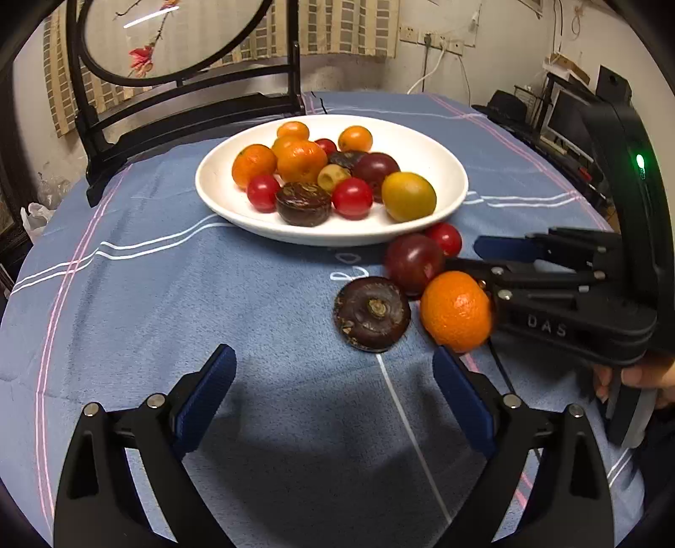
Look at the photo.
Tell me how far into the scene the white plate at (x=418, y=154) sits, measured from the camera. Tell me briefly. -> Roughly 0.263 m.
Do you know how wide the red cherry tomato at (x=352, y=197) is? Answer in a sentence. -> I'd say 0.030 m.
